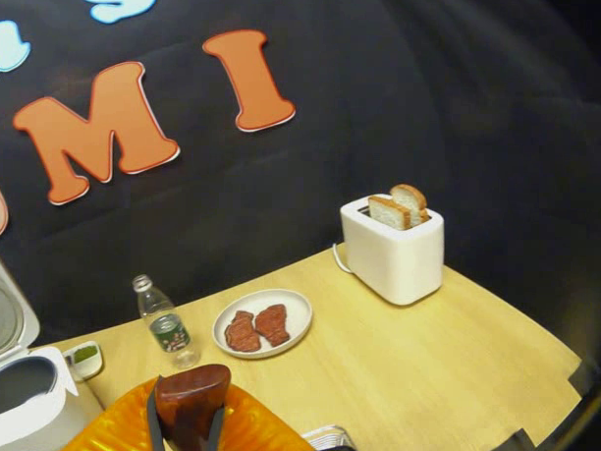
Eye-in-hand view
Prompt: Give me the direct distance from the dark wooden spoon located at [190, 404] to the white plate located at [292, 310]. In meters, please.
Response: It's about 0.577 m.

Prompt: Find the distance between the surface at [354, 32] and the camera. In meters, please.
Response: 0.785 m.

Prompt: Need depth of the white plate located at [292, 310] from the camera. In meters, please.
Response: Estimated at 0.651 m.

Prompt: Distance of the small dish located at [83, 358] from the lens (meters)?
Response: Roughly 0.566 m.

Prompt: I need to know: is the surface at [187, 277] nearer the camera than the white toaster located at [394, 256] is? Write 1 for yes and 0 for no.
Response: 0

